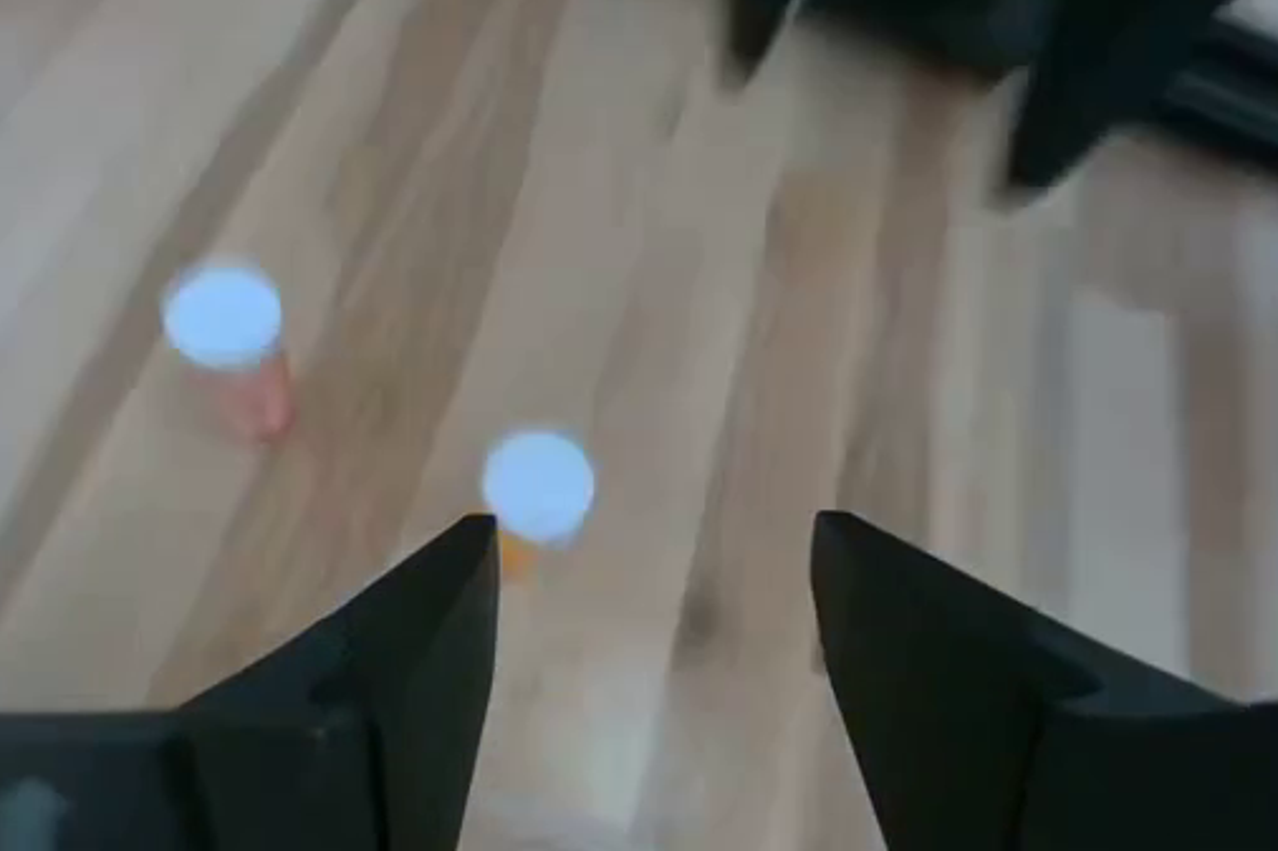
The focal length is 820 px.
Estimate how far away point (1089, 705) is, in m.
0.057
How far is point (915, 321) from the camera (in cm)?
30.8
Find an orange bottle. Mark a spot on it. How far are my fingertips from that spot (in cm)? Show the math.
Where the fingertips would meet: at (626, 542), depth ≈ 10.9 cm
Orange bottle: at (541, 491), depth ≈ 18.9 cm
Forward = object depth - fingertip depth = 18.9 - 10.9 = 8.0 cm
Right of the fingertips ≈ -1.2 cm
Down from the fingertips ≈ 0.2 cm
Total distance = √(forward² + right² + down²) = √(8.0² + (-1.2)² + 0.2²) = 8.1 cm
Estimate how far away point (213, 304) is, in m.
0.191
